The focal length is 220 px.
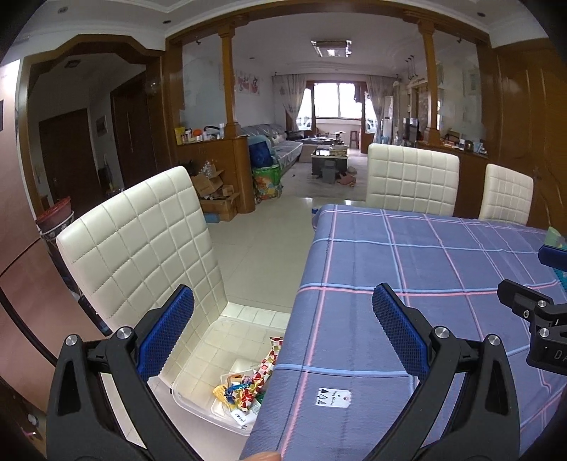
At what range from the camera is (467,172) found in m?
1.552

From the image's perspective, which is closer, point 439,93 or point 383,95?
point 439,93

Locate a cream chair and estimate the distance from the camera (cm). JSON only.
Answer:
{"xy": [141, 241], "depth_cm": 41.0}

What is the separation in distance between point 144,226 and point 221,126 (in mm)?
2085

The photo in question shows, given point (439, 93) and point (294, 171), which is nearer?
point (439, 93)

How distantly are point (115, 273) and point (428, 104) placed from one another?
2.512m

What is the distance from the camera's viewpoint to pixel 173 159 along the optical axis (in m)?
2.342

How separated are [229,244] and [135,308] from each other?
63.63 inches

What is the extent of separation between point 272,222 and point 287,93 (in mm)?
4600

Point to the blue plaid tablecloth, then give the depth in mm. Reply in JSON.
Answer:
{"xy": [425, 270], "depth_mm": 404}

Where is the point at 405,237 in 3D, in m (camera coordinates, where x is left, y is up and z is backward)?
(-0.331, -0.026, -0.522)

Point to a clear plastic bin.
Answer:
(198, 362)

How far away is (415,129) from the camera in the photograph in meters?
3.347

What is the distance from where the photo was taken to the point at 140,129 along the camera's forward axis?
8.009 feet

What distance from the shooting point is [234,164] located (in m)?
2.264

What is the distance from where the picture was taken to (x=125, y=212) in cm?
37.4

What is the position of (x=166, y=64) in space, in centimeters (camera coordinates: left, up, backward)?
(138.0, 193.6, -175.6)

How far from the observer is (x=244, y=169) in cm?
234.5

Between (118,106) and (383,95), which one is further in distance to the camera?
(383,95)

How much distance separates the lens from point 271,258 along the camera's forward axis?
1782 mm

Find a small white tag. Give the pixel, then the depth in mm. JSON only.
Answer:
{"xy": [331, 396], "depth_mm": 213}
